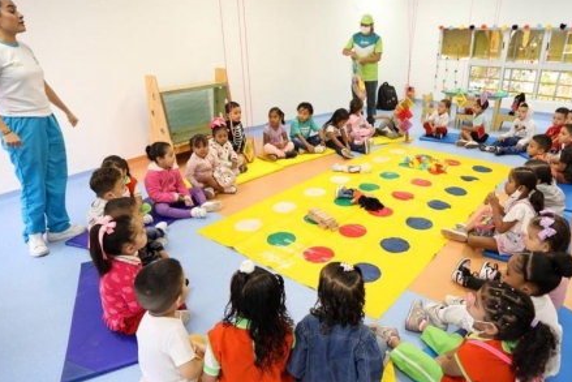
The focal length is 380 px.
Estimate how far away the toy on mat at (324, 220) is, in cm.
294.7
